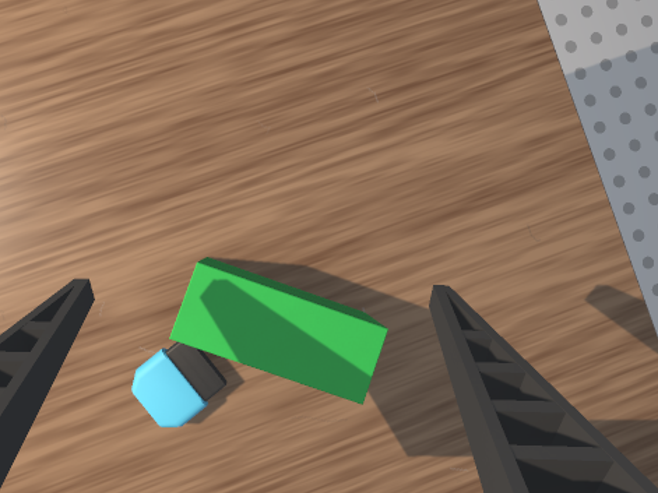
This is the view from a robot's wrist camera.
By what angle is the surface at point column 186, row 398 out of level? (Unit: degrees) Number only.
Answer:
0
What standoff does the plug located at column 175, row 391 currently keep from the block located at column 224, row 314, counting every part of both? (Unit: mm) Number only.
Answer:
4
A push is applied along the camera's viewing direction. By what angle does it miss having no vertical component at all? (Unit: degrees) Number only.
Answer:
81
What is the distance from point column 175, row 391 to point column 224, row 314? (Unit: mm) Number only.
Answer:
51
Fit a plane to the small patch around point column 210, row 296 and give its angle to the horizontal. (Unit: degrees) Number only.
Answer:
0
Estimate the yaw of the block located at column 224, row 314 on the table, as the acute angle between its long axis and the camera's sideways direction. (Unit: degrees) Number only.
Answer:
20
